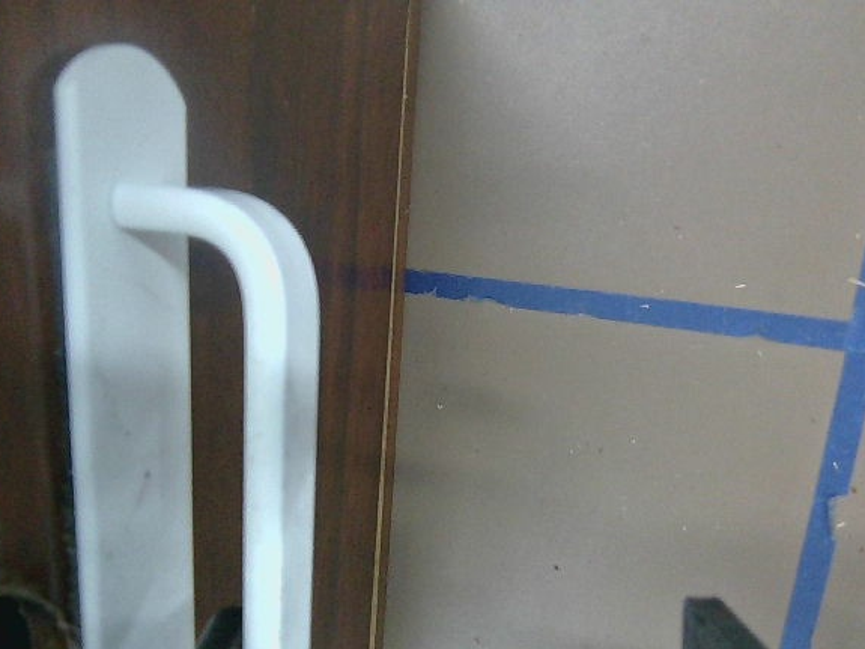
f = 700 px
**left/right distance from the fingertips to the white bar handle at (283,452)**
left 1.3 inches

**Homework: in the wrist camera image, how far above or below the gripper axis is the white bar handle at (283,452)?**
up 1.9 inches

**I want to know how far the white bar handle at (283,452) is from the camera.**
about 4.4 inches

